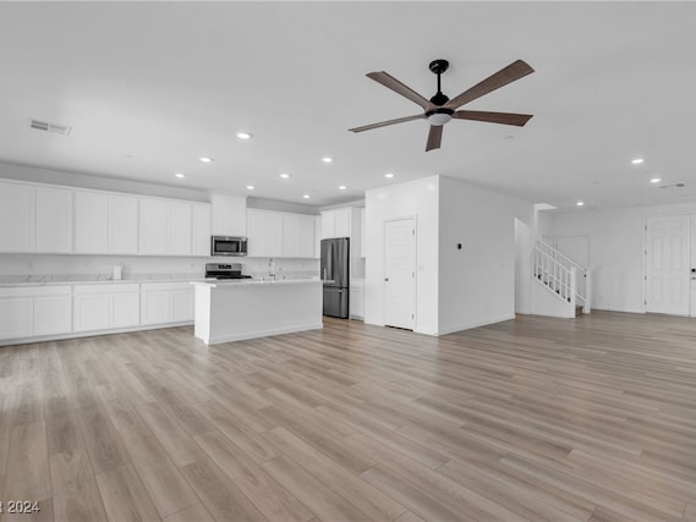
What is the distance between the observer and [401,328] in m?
6.61

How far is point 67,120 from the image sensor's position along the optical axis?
12.8 feet

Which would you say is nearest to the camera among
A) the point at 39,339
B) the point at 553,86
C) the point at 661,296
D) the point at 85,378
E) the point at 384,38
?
the point at 384,38

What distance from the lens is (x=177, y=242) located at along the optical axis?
714cm

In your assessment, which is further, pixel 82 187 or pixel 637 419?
pixel 82 187

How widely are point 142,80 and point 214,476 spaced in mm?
3027

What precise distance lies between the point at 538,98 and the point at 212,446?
3.86 meters

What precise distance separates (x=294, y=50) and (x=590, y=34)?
6.52ft

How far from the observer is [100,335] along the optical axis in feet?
20.1

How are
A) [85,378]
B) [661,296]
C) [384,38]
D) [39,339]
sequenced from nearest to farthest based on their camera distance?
[384,38] < [85,378] < [39,339] < [661,296]

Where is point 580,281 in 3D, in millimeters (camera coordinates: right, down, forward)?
(6661, 595, 9767)

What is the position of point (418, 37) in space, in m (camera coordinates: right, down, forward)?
(0.48, -1.49, 2.32)

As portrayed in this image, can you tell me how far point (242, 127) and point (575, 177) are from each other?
5.52 metres

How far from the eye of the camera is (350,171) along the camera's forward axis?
19.1ft

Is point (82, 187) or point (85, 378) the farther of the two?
point (82, 187)

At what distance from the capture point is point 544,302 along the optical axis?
852 cm

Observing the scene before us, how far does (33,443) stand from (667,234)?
12.2 metres

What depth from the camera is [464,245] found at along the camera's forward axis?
6522 mm

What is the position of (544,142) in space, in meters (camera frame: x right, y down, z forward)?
(2.45, -1.47, 4.25)

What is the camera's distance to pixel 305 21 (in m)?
2.21

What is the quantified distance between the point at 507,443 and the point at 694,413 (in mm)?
1858

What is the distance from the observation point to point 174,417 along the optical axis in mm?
2891

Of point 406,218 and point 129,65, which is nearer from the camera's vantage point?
point 129,65
